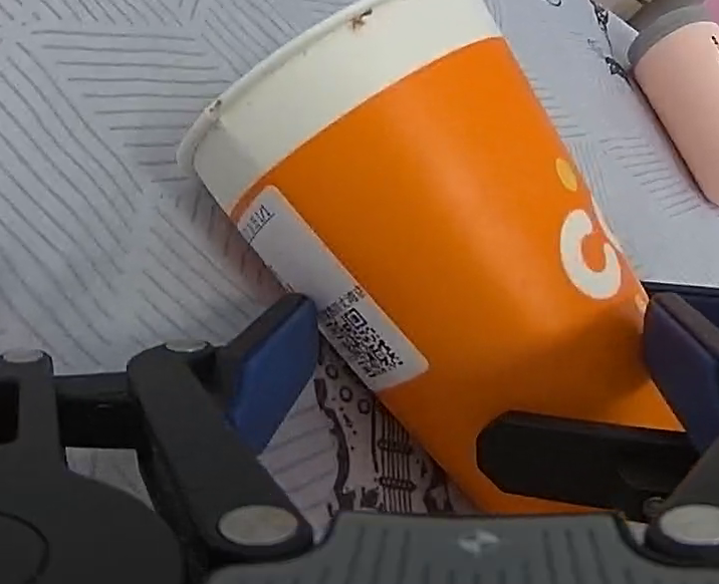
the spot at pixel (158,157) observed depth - 187 mm.
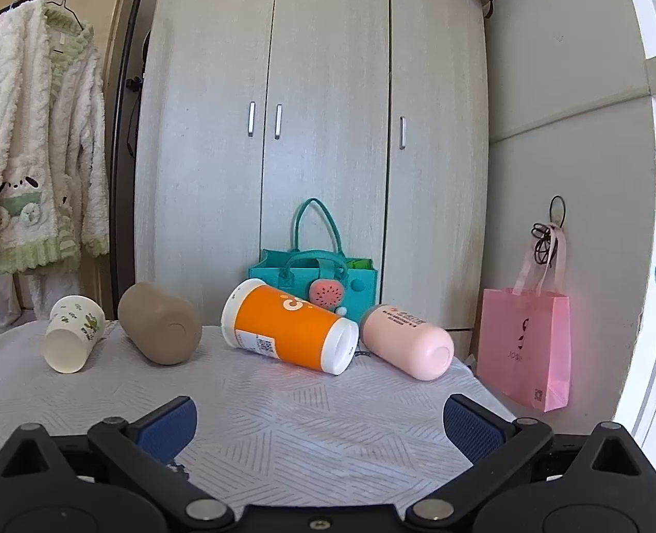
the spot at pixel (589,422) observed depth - 635 mm.
